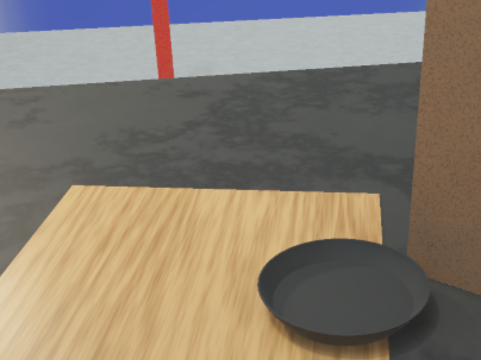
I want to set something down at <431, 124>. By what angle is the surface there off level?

~90 deg

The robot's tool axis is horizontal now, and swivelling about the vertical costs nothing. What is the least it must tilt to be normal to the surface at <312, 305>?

~90 deg

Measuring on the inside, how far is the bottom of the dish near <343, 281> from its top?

~12 millimetres

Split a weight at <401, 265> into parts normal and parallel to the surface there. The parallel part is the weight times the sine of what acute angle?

~56 deg

